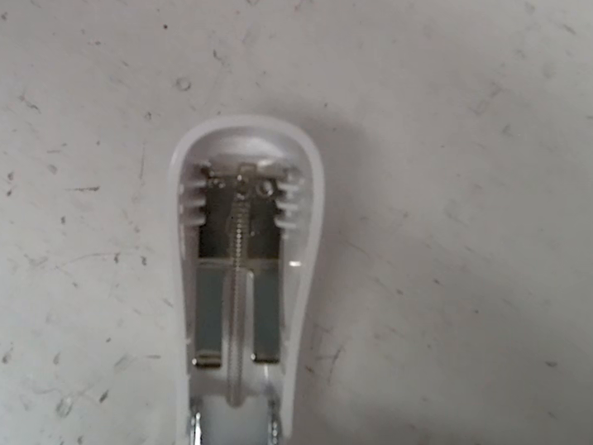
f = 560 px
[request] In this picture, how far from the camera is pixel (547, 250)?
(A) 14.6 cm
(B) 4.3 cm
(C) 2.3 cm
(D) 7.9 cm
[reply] A
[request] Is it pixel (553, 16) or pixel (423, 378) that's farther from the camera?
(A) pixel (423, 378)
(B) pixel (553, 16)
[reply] B
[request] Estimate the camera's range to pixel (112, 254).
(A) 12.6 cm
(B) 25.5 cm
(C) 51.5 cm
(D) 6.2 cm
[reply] A
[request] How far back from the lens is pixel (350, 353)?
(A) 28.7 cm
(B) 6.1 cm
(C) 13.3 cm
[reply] C
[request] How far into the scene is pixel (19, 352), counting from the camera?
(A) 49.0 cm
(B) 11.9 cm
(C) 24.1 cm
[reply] B
